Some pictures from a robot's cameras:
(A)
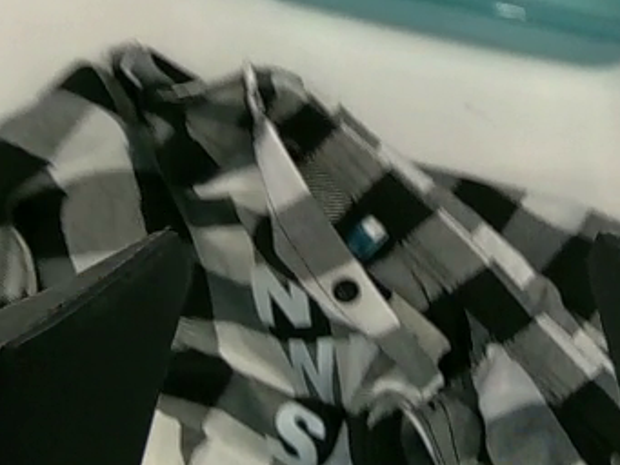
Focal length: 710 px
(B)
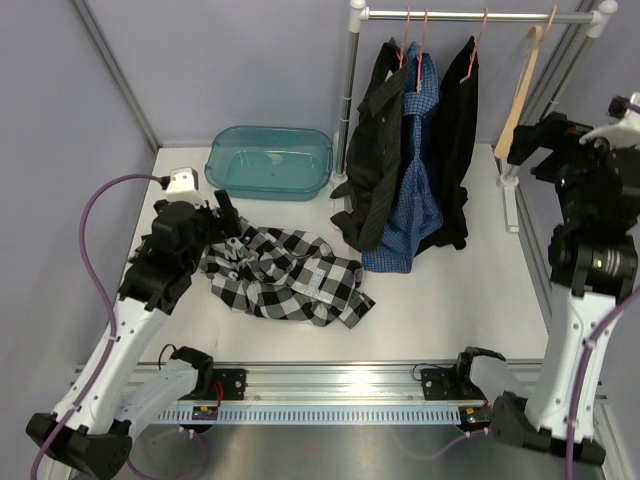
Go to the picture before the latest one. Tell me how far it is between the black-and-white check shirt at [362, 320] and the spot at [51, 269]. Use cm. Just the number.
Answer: 15.8
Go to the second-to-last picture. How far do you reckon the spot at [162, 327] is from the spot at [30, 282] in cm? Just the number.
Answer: 25.2
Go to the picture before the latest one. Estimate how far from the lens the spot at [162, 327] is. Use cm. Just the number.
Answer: 14.2
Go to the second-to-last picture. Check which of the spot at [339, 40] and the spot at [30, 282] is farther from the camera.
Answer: spot at [339, 40]
